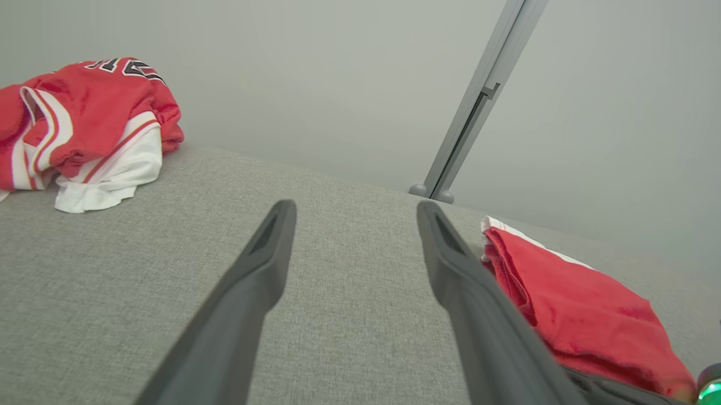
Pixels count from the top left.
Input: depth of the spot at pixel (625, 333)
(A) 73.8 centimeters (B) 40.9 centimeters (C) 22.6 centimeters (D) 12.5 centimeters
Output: C
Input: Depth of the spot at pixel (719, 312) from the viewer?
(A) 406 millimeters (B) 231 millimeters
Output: A
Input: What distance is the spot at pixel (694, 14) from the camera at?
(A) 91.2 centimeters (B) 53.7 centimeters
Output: B
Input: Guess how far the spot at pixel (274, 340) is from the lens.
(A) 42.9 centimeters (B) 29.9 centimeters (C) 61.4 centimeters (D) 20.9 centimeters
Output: D
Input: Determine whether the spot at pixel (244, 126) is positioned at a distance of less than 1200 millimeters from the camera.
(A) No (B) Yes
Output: B
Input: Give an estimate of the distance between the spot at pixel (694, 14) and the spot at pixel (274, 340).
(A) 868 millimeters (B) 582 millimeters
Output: A
